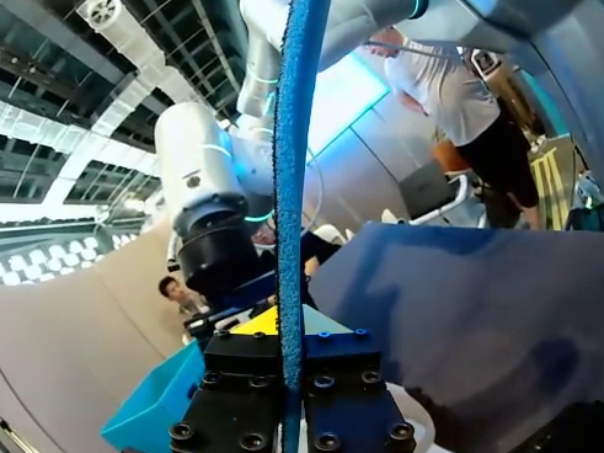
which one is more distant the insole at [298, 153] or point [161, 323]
Point [161, 323] is further.
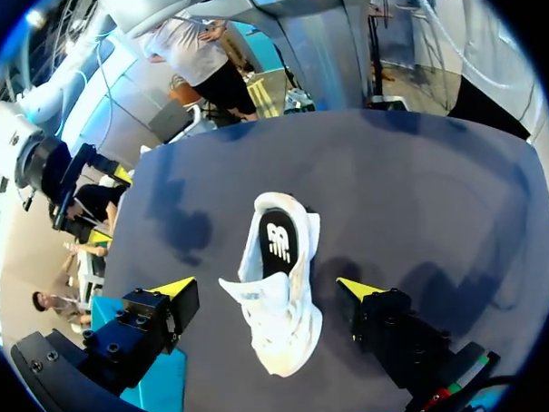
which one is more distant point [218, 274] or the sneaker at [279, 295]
Point [218, 274] is further.
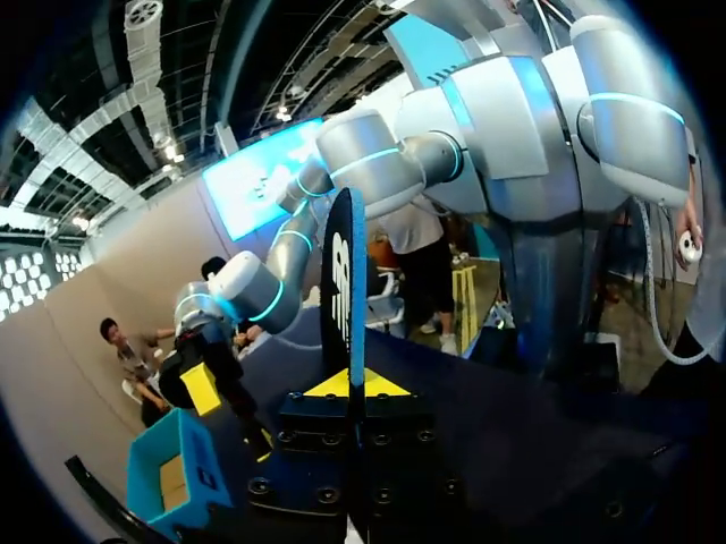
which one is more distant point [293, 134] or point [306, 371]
Point [293, 134] is further.
